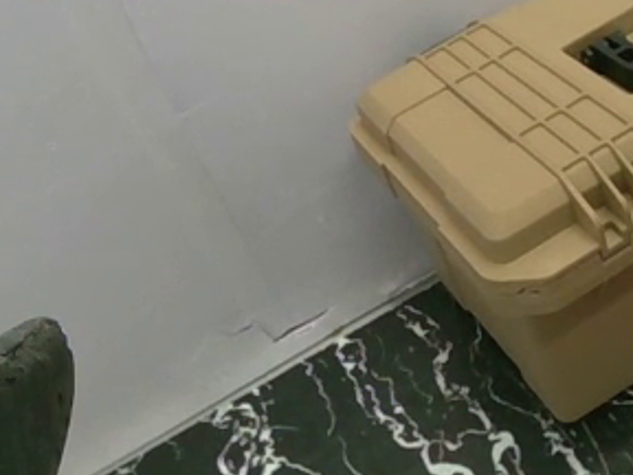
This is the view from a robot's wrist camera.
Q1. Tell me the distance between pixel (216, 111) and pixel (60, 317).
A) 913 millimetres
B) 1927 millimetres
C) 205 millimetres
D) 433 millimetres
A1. C)

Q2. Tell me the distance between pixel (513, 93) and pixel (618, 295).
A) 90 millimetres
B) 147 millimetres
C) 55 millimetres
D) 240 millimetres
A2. B)

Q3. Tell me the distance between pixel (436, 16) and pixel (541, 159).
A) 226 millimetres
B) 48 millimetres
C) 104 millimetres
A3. A)

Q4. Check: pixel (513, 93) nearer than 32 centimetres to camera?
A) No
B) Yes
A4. A)

